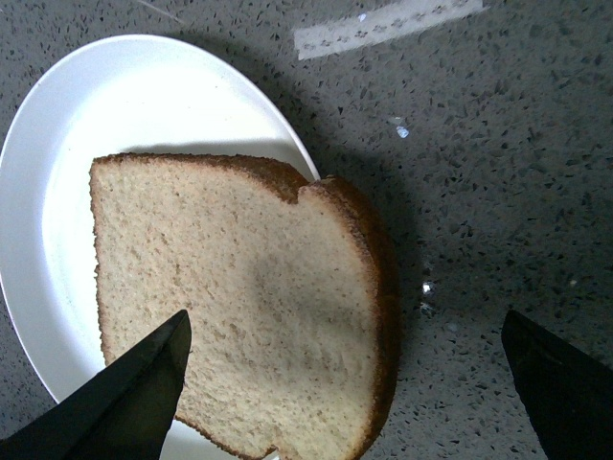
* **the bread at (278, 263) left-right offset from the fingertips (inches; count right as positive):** -0.7
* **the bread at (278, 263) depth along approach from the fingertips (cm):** 1.9
